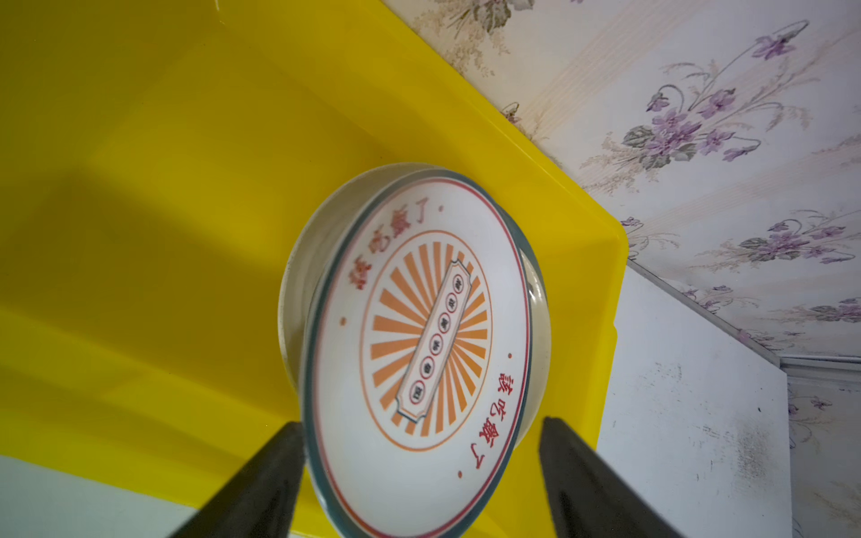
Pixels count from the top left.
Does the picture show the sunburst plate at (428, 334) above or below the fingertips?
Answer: above
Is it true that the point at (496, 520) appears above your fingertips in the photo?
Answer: no
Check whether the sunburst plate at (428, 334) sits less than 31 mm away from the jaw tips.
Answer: no
